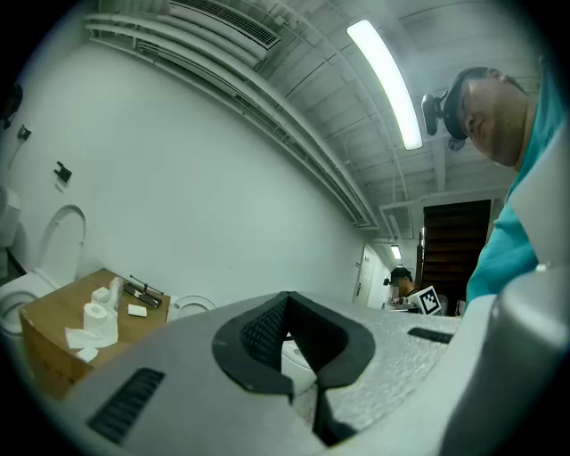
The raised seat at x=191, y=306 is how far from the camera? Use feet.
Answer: 2.4ft.
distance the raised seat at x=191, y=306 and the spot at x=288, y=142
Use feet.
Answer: 6.4ft.
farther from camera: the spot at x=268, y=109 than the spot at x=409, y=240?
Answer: Nope.
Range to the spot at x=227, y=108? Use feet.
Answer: 3.9ft.
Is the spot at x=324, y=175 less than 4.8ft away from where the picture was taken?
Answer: Nope.
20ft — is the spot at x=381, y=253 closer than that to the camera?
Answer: Yep.
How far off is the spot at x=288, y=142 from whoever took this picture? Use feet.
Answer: 5.1ft.
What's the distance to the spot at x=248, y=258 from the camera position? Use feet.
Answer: 4.1ft.
